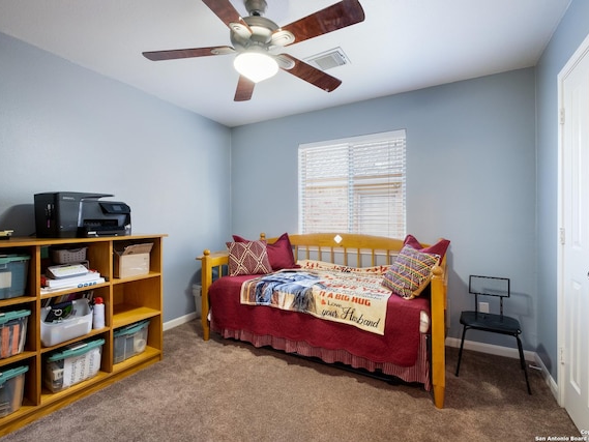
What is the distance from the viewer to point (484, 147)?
255 centimetres

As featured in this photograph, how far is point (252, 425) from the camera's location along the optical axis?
161 cm

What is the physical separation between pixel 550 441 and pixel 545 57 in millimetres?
2492

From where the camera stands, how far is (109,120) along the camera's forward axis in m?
2.54

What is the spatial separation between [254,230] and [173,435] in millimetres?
2467

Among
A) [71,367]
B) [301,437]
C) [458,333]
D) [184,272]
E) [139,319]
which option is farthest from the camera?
[184,272]

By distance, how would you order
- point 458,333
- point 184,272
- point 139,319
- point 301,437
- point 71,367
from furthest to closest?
point 184,272
point 458,333
point 139,319
point 71,367
point 301,437

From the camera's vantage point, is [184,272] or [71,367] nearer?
[71,367]

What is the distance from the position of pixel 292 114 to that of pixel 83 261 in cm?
262

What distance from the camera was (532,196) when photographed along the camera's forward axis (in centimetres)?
238

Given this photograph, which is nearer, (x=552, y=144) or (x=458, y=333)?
(x=552, y=144)

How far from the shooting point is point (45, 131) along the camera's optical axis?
214cm

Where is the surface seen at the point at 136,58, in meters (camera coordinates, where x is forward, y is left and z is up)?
(2.23, 1.24, 1.27)

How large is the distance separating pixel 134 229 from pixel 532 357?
3.68 meters

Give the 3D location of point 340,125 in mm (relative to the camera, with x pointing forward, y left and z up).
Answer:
(3230, -513, 1075)

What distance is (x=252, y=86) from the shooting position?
2.00 metres

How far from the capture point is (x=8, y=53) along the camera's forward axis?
76.6 inches

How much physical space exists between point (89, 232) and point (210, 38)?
157 centimetres

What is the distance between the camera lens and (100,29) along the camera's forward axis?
1.88 metres

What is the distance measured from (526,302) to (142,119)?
3.84 meters

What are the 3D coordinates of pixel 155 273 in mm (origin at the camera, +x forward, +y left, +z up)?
(2374, 1156, -440)

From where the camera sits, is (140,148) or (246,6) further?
(140,148)

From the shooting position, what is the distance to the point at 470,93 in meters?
2.60
